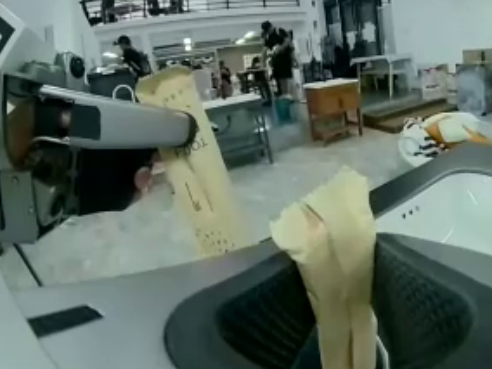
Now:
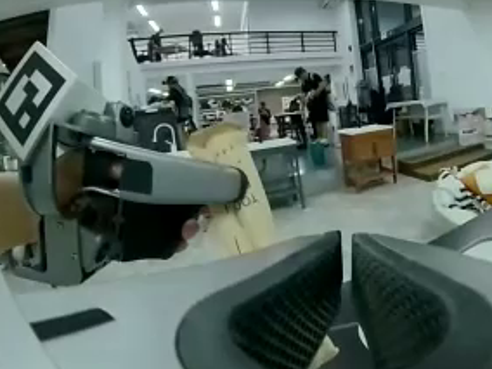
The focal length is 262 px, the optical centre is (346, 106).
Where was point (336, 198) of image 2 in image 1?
[303, 152]
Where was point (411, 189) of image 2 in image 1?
[377, 141]
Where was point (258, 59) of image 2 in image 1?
[218, 16]
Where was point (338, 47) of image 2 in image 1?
[301, 2]
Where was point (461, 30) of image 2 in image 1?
out of view
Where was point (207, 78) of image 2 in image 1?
[164, 38]
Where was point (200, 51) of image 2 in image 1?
[155, 9]
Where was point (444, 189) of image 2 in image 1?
[409, 138]
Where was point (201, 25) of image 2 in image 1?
out of view
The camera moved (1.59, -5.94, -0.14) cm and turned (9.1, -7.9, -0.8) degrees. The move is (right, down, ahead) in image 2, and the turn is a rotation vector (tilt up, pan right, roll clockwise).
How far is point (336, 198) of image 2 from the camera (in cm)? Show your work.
Match in image 1: (303, 152)
Lens distortion: small
Without the rotation = (303, 152) rotated by (-9.1, 7.9, 0.8) degrees = (338, 195)
Parallax in y = 195 − 198 = -3 px, too small to triangulate
Estimated depth ≈ 328.0 cm
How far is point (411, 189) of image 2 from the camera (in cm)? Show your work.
Match in image 1: (377, 141)
Lens distortion: small
Without the rotation = (377, 141) rotated by (-9.1, 7.9, 0.8) degrees = (416, 187)
Parallax in x = 416 − 411 = 5 px, too small to triangulate
Estimated depth ≈ 325.2 cm
